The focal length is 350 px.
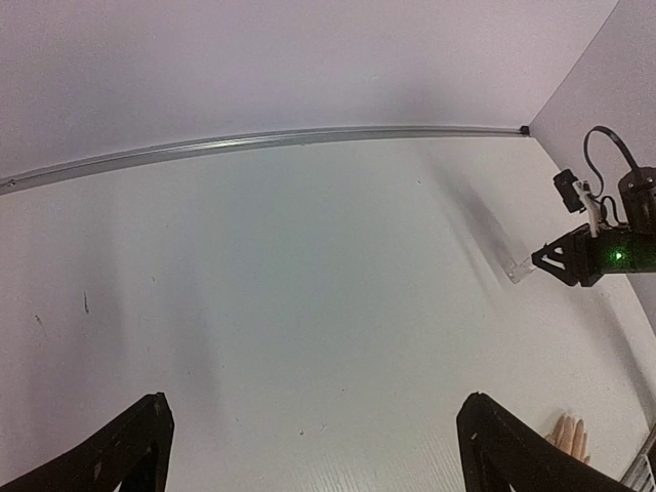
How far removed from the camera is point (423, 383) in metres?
0.358

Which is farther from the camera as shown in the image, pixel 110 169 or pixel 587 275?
pixel 110 169

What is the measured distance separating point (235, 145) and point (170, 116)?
104 millimetres

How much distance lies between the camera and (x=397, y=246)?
45.2 centimetres

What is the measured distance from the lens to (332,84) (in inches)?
19.32

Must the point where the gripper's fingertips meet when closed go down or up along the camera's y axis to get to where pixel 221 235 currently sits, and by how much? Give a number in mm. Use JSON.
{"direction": "up", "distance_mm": 57}

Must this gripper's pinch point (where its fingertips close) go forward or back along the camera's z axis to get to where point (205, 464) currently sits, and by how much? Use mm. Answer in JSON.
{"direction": "forward", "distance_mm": 171}

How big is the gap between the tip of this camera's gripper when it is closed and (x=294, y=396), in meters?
0.252

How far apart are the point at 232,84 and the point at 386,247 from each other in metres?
0.300

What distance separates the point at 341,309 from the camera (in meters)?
0.386

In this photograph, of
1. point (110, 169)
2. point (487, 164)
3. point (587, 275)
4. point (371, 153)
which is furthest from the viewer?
point (487, 164)

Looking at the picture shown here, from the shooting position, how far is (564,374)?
1.326 feet

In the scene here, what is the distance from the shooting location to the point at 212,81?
0.414m

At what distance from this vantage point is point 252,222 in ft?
1.375

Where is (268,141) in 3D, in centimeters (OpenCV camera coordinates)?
(-7.7, -14.6, 50.7)

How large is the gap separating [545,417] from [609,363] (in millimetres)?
218

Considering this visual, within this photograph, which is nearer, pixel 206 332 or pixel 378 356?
pixel 206 332

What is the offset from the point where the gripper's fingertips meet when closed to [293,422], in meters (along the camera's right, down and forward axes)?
(-0.025, 0.126, 0.213)

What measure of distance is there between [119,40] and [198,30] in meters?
0.095

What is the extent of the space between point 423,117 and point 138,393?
2.081ft

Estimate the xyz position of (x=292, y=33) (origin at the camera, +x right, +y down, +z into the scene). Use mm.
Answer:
(-34, -265, 395)

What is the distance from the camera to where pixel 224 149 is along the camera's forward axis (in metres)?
0.477

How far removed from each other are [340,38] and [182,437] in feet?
1.670

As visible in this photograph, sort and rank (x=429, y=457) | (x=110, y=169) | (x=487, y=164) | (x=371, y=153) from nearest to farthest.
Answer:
(x=429, y=457) < (x=110, y=169) < (x=371, y=153) < (x=487, y=164)

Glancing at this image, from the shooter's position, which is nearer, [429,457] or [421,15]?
[429,457]

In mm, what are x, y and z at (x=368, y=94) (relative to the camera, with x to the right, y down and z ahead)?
(80, -236, 533)

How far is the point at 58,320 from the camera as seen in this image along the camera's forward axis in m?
0.295
